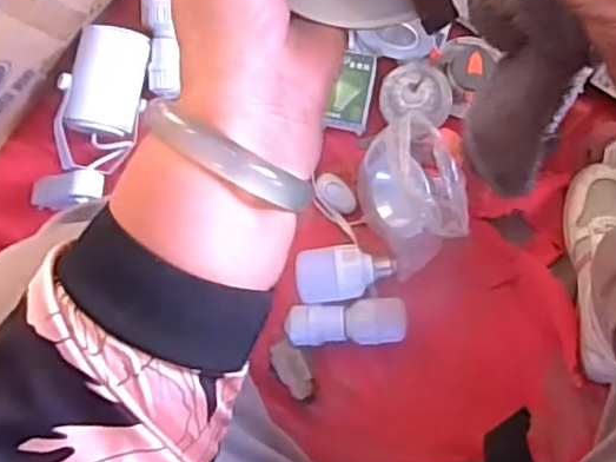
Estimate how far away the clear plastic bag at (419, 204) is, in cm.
73.7
